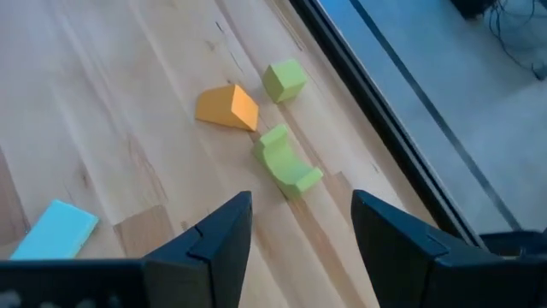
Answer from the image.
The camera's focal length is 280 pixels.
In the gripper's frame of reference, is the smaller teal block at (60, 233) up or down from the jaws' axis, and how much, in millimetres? 58 millimetres down.
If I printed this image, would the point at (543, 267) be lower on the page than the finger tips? Yes.
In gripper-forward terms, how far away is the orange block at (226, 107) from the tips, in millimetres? 148 millimetres.
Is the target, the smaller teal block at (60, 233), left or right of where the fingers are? Left.
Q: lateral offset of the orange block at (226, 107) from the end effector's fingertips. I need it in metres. 0.057 metres to the left.
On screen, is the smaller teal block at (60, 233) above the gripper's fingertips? No.
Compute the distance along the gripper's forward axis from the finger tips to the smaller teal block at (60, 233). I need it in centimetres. 5.7 centimetres.
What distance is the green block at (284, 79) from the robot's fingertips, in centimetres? 18.6 centimetres.
